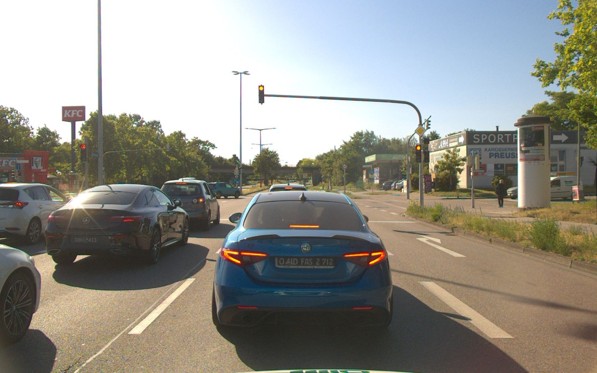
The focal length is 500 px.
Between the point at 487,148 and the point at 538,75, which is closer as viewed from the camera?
the point at 538,75

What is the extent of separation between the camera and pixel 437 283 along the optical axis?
7.87m

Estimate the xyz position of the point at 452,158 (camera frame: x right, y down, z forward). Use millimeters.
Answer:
(16013, -2524, 53811)

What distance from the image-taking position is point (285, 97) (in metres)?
24.7

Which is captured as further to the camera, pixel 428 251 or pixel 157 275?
pixel 428 251

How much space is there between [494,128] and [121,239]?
53382 mm

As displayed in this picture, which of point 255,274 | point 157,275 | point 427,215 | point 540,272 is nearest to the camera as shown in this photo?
point 255,274

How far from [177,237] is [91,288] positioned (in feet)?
15.1

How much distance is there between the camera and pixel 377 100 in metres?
24.7

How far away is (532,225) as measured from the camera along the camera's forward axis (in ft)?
38.4

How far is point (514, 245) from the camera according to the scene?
1260cm

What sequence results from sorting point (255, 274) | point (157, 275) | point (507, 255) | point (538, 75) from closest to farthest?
point (255, 274)
point (157, 275)
point (507, 255)
point (538, 75)

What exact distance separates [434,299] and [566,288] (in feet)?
7.73

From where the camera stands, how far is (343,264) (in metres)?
4.63

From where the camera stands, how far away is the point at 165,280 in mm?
7818

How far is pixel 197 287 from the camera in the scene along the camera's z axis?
7.35 metres

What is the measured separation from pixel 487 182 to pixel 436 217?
38.9 metres

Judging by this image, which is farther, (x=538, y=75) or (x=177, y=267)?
(x=538, y=75)

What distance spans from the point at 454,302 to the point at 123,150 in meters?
71.0

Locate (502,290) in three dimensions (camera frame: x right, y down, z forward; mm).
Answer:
(2981, 1522, 7517)

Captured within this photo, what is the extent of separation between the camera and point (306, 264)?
4.55m

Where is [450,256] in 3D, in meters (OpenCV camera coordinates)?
(3.22, 1.53, 11.00)

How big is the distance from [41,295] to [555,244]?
9850 mm
